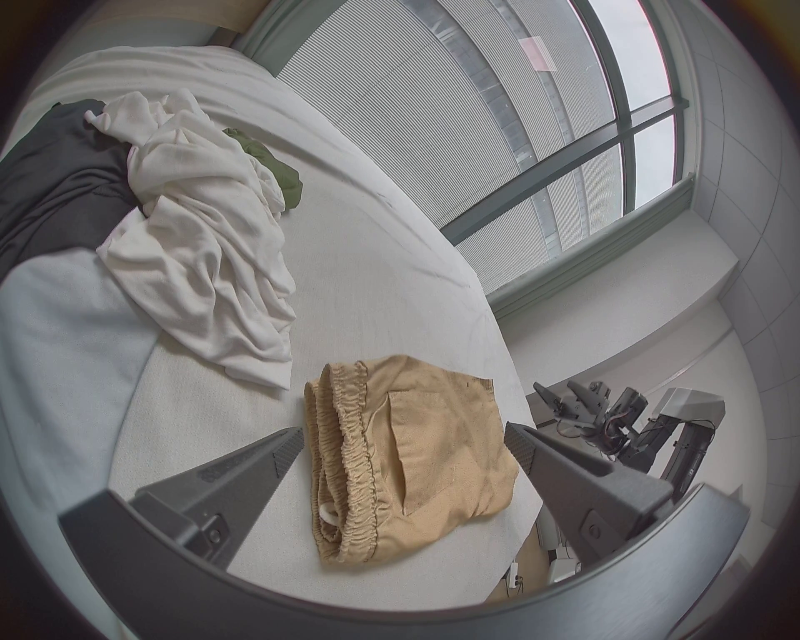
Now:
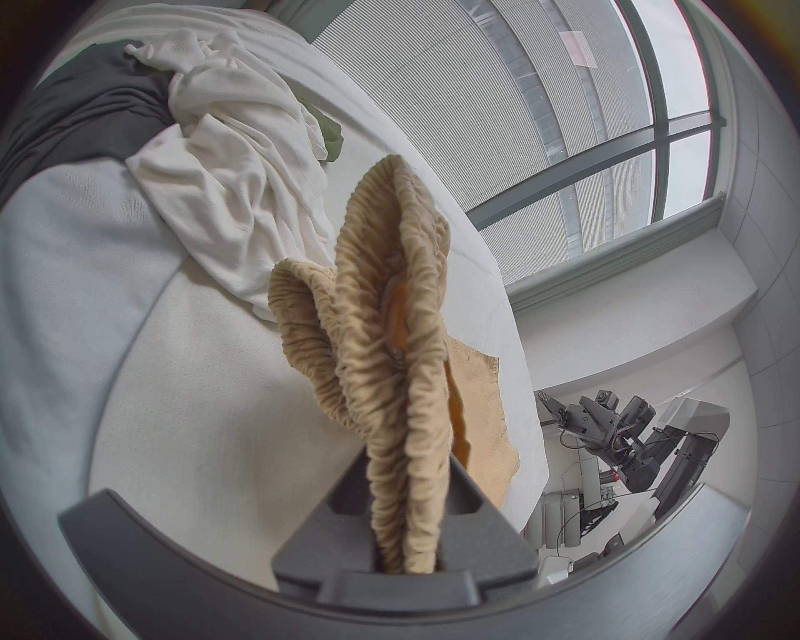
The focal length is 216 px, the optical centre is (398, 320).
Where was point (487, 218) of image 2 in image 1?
[464, 231]
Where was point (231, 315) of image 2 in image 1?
[207, 378]
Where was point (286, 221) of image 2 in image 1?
[245, 288]
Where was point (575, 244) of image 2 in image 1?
[553, 244]
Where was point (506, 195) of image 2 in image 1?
[480, 207]
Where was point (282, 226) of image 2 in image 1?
[242, 294]
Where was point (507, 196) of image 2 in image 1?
[481, 207]
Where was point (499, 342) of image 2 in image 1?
[483, 355]
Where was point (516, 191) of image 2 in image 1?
[489, 202]
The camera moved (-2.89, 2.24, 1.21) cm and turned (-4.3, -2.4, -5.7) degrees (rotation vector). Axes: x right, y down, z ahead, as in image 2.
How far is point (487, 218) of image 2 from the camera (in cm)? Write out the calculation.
Same point in image 1: (464, 231)
Lens distortion: too large to triangulate
Depth by eye ~ 124.3 cm
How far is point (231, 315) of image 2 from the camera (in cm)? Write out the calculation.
Same point in image 1: (207, 378)
Lens distortion: too large to triangulate
Depth by eye ~ 11.6 cm
